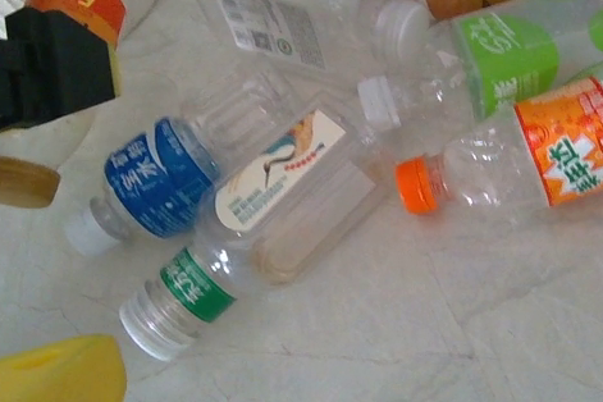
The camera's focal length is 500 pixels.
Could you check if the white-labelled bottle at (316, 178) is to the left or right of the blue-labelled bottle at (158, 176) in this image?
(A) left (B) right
B

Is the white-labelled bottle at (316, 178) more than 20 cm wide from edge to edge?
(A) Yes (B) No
B

